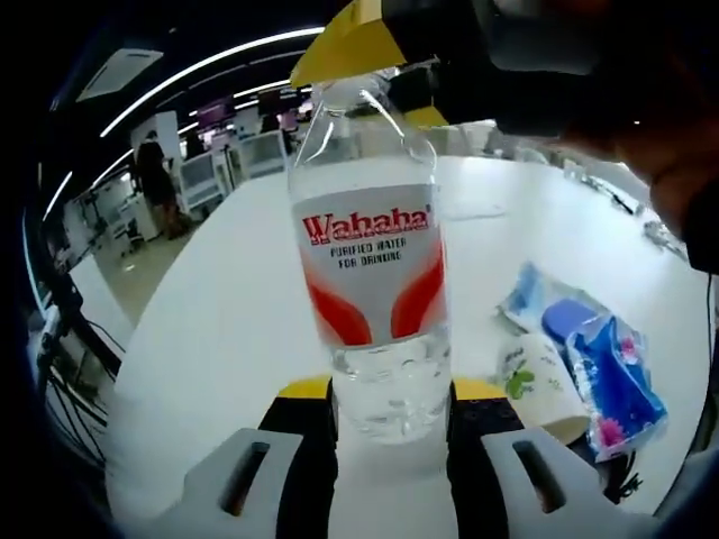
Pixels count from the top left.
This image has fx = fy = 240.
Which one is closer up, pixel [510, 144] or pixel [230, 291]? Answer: pixel [230, 291]
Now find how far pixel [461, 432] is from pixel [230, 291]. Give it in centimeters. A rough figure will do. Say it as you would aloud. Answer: thirty-three centimetres
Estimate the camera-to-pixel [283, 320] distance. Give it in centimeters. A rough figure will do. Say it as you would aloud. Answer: twenty-four centimetres
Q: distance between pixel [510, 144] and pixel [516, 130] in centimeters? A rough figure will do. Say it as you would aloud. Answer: two hundred forty centimetres
